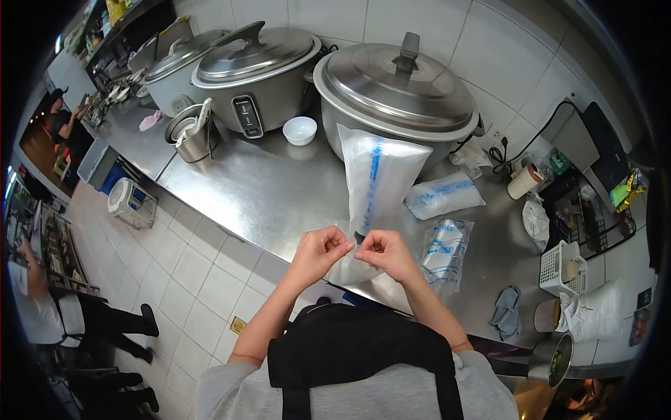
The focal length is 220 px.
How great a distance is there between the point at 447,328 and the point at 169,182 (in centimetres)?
88.9

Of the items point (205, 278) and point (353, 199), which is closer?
point (353, 199)

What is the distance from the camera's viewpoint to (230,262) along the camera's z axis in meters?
1.30

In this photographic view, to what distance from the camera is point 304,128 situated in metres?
0.65

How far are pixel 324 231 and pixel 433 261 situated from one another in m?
0.34

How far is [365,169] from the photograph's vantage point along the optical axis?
0.32m

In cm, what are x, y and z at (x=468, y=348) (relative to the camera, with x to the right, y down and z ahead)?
(24.5, 24.0, 28.6)

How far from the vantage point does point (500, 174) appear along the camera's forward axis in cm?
62.7

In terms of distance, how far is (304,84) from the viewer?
0.54 meters

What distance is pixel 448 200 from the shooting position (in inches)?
19.78

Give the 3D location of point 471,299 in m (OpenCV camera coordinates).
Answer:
(0.386, 0.230, 0.490)

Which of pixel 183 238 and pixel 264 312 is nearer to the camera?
pixel 264 312

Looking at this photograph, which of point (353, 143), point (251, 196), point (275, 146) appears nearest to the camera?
point (353, 143)

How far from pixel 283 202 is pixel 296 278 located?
31.0 cm

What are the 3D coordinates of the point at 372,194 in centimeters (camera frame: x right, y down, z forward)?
(6.0, -4.0, 35.6)

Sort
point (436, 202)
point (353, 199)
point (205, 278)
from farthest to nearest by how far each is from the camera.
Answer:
1. point (205, 278)
2. point (436, 202)
3. point (353, 199)

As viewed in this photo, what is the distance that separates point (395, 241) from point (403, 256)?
2.7 cm

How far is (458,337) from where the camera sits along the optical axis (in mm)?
303

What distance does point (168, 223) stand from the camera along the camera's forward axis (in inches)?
53.41

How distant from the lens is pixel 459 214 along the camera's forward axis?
57.6 centimetres

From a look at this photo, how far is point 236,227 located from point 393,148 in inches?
17.87

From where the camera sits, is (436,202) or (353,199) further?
(436,202)

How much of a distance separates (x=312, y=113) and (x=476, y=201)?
0.62 meters
